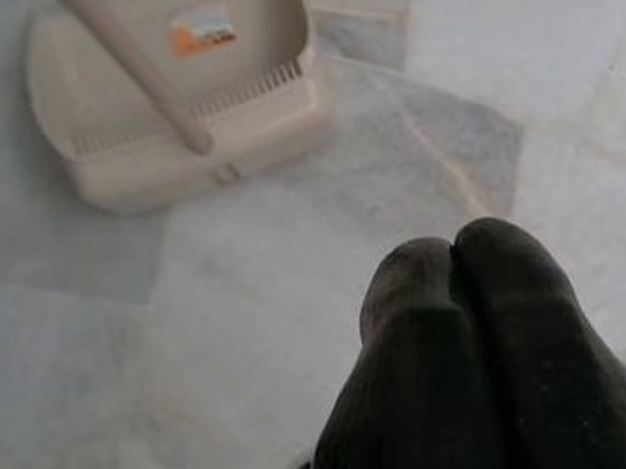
**Question:** I'd like the distance from the camera to the spot at pixel (x=457, y=29). In centimetres, please.
**Answer:** 70.3 centimetres

**Question:** From where this photo was taken, how far away is the orange label near (x=205, y=27) (centimetres)?
**Answer:** 72.3 centimetres

**Question:** I'd like to know the distance between the spot at pixel (x=41, y=104) and the orange label near (x=205, y=27). In centimetres, please.
**Answer:** 16.7 centimetres

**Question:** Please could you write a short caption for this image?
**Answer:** A robot gripper hovers over the floor near a beige dustpan.

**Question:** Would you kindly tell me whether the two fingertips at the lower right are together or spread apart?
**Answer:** Together

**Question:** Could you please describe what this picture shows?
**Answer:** A beige dustpan with a handle and an orange and white sticker rests on a grey and white marble-look floor, with two black gripper fingers in the lower right.

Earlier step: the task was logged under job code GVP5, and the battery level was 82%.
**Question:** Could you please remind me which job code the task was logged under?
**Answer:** GVP5

